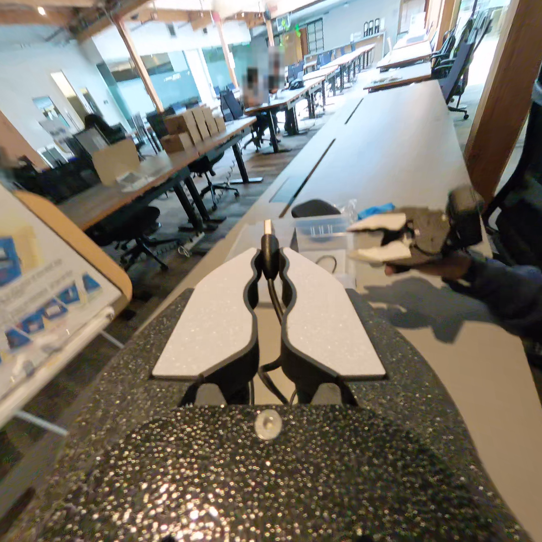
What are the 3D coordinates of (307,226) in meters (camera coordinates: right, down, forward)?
(0.099, -0.119, 0.609)

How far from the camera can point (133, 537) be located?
36 millimetres

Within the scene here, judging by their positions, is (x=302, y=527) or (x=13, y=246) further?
(x=13, y=246)

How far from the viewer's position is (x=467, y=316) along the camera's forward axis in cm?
41.9

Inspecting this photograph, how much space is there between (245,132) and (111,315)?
9.493 feet

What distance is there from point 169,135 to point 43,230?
8.575 feet

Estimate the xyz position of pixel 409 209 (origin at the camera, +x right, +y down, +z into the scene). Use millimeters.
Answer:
(224, -99, 369)

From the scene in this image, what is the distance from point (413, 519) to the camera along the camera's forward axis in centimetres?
3.8

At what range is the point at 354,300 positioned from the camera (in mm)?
88

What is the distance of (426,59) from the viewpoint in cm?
348.3

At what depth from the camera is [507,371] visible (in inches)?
13.54

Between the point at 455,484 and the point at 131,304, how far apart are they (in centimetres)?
224.6

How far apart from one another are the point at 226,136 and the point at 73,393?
2.451m

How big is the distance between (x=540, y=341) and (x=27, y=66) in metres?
8.602

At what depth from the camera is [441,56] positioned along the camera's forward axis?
339.7cm

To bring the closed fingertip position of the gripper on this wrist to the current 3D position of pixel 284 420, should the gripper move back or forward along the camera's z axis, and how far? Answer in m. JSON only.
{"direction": "back", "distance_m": 0.093}

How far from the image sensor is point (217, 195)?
10.683 feet

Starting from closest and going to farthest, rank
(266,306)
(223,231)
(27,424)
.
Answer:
(266,306), (27,424), (223,231)

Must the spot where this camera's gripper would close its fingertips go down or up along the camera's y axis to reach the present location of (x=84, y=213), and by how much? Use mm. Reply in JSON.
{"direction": "up", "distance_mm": 367}

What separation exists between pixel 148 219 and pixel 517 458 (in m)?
2.351

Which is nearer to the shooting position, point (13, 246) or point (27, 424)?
point (13, 246)

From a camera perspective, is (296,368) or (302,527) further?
(296,368)

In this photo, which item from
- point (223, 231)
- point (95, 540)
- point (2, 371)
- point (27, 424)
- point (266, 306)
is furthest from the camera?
point (223, 231)

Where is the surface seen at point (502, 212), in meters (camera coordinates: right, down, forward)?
(1.066, -0.269, 1.047)

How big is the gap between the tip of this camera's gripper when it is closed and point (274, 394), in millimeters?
341

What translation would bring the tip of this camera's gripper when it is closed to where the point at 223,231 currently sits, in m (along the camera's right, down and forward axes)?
(-0.511, -0.418, 2.320)

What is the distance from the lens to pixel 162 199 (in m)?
3.745
